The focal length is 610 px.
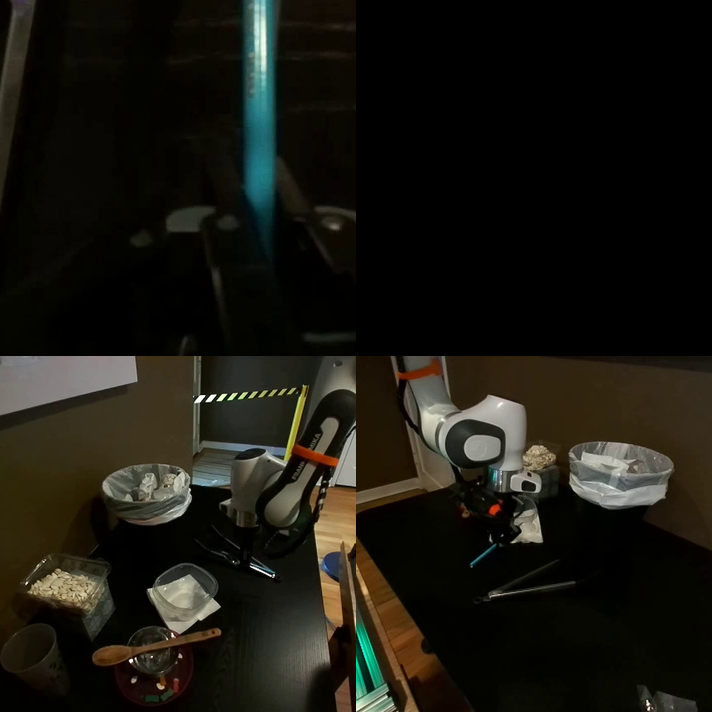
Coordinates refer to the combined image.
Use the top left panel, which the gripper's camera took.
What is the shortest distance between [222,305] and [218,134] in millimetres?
147

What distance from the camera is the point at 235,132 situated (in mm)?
240

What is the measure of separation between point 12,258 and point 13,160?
0.042 m

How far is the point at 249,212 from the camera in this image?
14.9cm

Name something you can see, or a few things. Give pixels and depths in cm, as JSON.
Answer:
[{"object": "blue pencil", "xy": [260, 33], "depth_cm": 15.6}]

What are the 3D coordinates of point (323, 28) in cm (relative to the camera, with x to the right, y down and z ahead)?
(5.4, -5.6, 23.1)

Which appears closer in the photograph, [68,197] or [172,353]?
[172,353]

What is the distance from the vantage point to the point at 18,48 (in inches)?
8.61

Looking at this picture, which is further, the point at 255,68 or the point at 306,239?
the point at 255,68

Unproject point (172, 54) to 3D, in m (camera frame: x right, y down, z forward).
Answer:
(-0.002, -0.046, 0.229)

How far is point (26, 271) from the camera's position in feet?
0.822

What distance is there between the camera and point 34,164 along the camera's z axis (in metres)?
0.237

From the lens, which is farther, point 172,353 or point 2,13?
point 2,13

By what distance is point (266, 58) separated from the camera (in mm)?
156

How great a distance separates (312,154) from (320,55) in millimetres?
39

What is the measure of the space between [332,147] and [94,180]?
9.4 centimetres

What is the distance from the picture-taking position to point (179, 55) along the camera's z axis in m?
0.229

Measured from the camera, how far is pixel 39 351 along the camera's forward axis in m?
0.092
